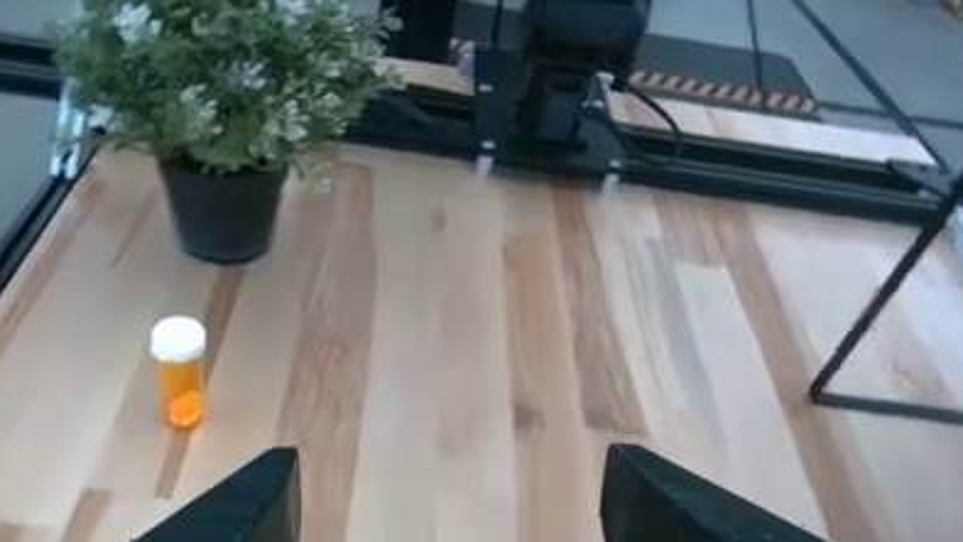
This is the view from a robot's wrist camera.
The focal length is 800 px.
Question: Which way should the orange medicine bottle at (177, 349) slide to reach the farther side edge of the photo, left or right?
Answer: right

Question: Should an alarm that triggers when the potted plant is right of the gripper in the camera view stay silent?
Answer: yes

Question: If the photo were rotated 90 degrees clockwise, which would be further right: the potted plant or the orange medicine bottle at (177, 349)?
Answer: the potted plant

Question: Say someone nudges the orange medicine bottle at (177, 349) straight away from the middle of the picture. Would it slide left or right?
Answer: left

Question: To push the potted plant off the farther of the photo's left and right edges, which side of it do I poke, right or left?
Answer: left

